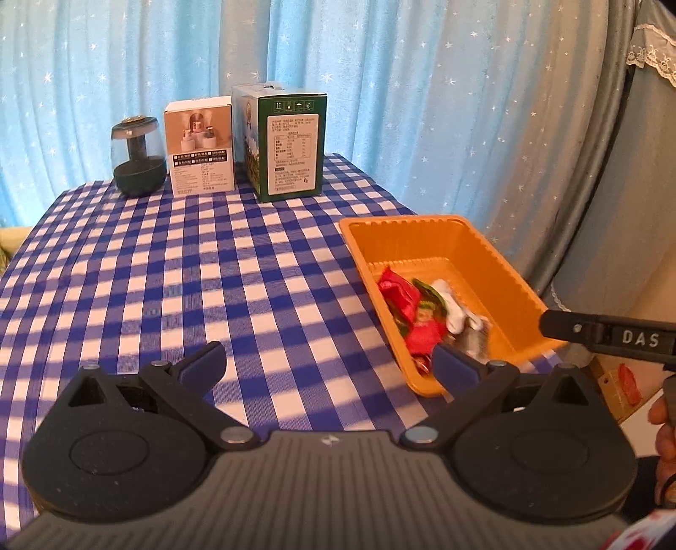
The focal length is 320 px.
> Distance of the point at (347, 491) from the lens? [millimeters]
45 mm
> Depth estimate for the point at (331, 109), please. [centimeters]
79.0 cm
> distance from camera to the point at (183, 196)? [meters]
0.597 m
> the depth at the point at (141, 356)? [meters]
0.304 m
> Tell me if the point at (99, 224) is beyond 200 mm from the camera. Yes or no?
yes
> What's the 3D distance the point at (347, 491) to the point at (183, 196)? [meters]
0.660 m
